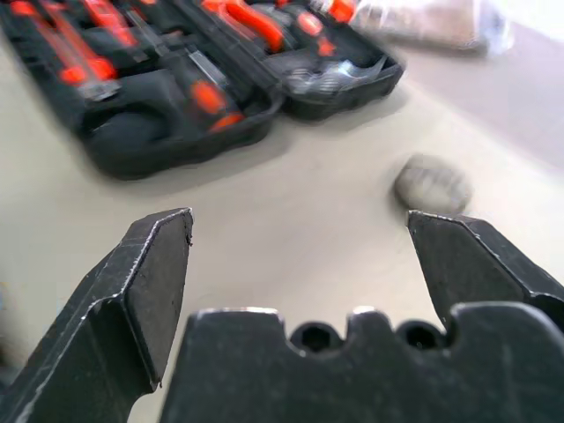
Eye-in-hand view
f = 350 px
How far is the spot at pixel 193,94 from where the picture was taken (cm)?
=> 24.5 cm
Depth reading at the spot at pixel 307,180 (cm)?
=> 22.8 cm
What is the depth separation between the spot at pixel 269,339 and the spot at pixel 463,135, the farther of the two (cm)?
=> 23.2 cm
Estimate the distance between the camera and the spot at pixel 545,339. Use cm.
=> 4.9 cm
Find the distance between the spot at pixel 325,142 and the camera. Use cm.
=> 25.5 cm
